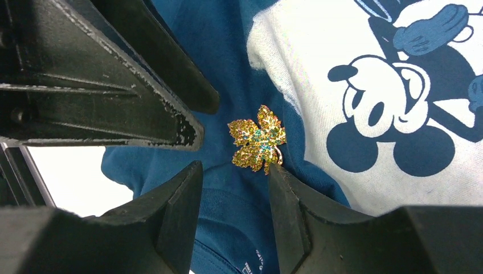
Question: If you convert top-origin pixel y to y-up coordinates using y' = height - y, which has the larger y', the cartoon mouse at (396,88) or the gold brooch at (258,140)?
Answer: the cartoon mouse

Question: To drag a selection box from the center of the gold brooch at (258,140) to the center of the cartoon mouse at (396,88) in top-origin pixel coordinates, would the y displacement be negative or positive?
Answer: negative

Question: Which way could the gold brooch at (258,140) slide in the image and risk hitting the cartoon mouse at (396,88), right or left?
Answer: right

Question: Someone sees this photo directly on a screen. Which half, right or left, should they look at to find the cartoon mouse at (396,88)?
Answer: right

